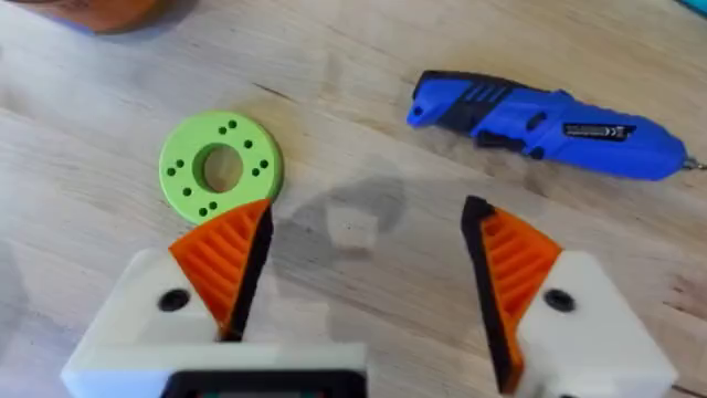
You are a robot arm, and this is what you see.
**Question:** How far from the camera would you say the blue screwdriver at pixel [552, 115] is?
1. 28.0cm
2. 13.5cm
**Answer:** 1

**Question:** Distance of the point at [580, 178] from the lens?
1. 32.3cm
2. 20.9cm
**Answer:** 1

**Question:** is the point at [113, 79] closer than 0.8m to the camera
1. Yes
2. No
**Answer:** 1

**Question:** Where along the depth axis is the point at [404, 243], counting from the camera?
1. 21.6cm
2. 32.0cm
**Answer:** 2

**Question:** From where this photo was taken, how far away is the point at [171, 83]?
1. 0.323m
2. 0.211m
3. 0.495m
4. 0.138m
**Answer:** 1

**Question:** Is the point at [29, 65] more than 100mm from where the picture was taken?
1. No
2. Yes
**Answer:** 2

